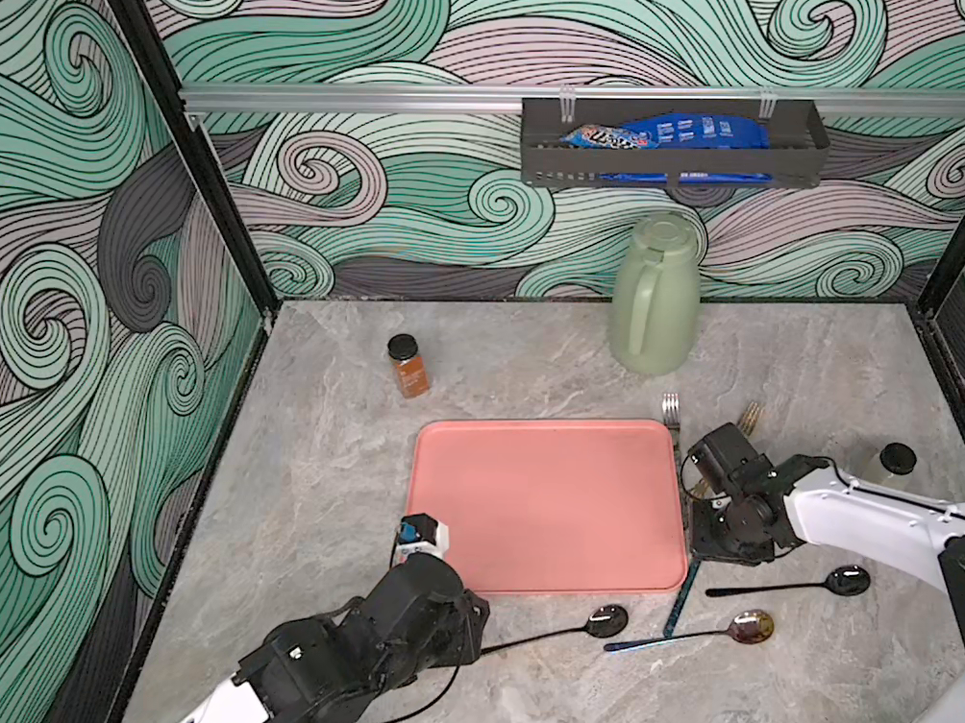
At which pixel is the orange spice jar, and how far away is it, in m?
(412, 376), 1.063 m
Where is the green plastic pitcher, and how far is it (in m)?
(656, 300), 0.977 m
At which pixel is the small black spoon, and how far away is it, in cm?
(846, 582), 87.3 cm
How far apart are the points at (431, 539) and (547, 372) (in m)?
0.47
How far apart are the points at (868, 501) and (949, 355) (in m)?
0.78
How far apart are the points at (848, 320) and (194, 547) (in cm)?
108.1
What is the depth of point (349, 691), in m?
0.53
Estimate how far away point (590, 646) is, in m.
0.86
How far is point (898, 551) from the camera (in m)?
0.55
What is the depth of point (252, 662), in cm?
52.8
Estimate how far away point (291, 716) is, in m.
0.50
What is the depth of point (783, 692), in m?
0.82
